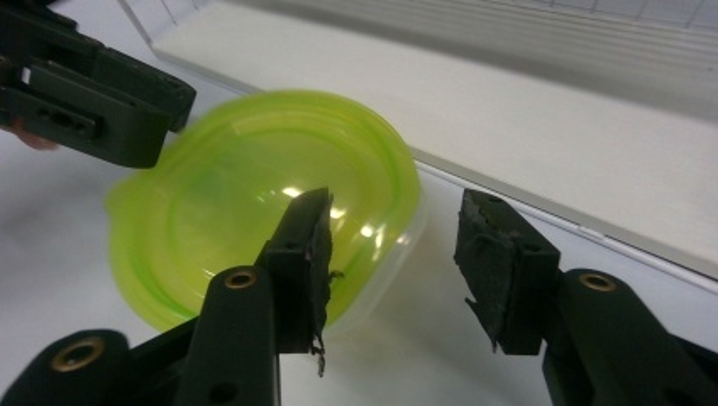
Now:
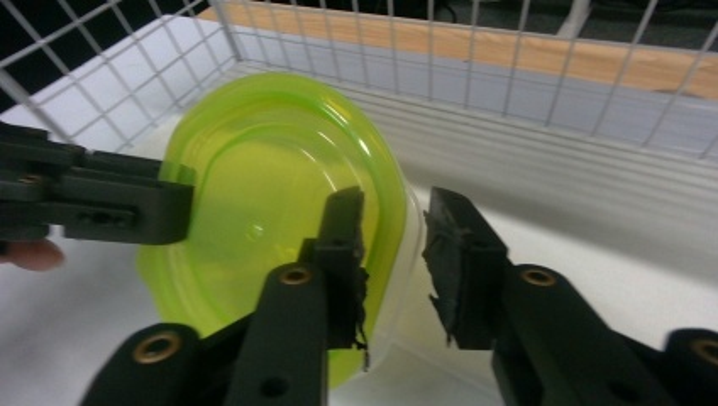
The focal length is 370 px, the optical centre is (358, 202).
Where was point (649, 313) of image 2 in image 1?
[614, 131]
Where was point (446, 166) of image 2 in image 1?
[456, 36]
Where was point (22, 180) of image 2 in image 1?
moved
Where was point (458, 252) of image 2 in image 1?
on the gripper
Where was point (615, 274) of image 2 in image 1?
[591, 107]
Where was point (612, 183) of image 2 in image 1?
[601, 46]
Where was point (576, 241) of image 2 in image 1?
[562, 85]
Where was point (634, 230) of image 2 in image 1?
[613, 78]
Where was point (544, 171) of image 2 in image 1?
[543, 39]
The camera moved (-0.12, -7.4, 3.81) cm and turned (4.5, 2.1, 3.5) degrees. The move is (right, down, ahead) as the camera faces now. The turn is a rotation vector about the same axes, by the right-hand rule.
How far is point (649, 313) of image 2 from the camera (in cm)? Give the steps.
Match in image 1: (614, 131)
Lens distortion: small
Without the rotation = (614, 131) rotated by (-4.5, -2.1, -3.5) degrees = (588, 148)
Disparity in y = 148 - 313 = -165 px
Pixels from centre = 148 - 202 = -54 px
Depth = (focal length * move down - pixels from centre * move ahead) / disparity = (370 * (-7.4) - (-54) * 3.81) / (-165) = (-2738 - (-205.74)) / (-165) = -2532.26 / (-165) = 15.3 cm
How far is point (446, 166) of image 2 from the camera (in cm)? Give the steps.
Match in image 1: (456, 36)
Lens distortion: small
Without the rotation = (456, 36) rotated by (-4.5, -2.1, -3.5) degrees = (430, 66)
Disparity in y = 66 - 166 = -100 px
Pixels from centre = 66 - 202 = -136 px
Depth = (focal length * move down - pixels from centre * move ahead) / disparity = (370 * (-7.4) - (-136) * 3.81) / (-100) = (-2738 - (-518.16)) / (-100) = -2219.84 / (-100) = 22.2 cm
